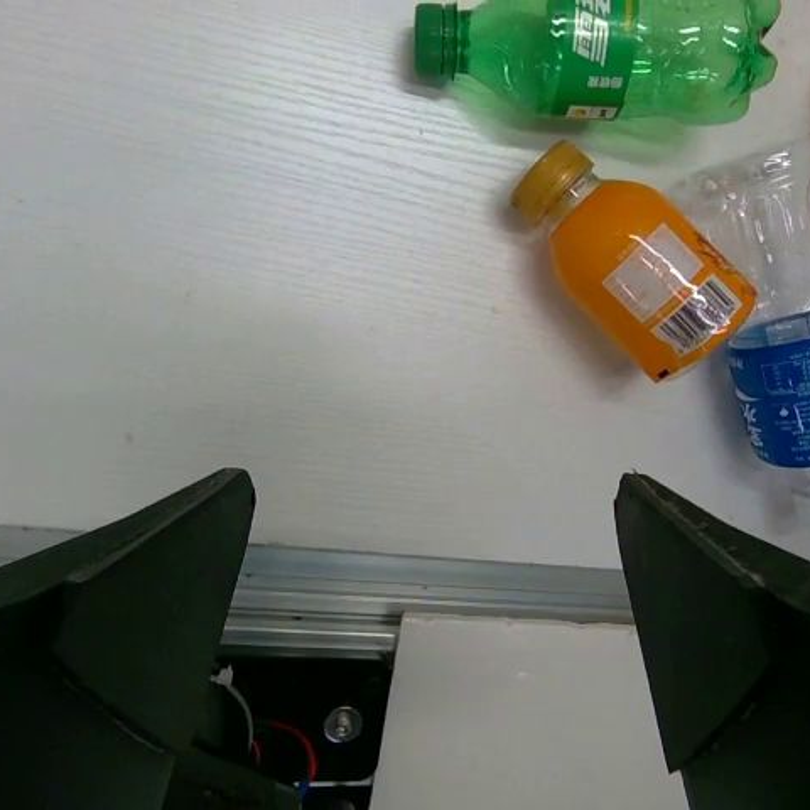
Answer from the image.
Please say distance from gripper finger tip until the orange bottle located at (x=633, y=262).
191 mm

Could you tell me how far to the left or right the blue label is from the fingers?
right by 178 mm

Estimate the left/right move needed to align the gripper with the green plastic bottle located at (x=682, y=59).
right by 106 mm

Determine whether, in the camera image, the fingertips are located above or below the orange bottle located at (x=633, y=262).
below

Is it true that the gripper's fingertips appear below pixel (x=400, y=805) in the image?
no

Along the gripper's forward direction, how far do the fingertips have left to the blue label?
135 mm

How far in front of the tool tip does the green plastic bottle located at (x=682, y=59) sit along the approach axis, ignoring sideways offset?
228 mm

